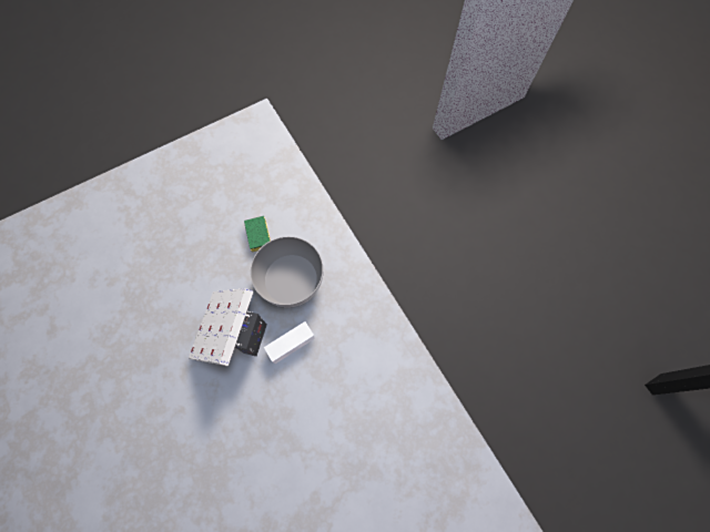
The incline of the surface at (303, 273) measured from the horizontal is 0°.
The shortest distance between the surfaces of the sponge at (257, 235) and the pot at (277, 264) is 27 millimetres.
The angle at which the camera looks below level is 70°.
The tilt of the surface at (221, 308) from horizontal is 46°.
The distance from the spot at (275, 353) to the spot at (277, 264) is 244 millimetres.
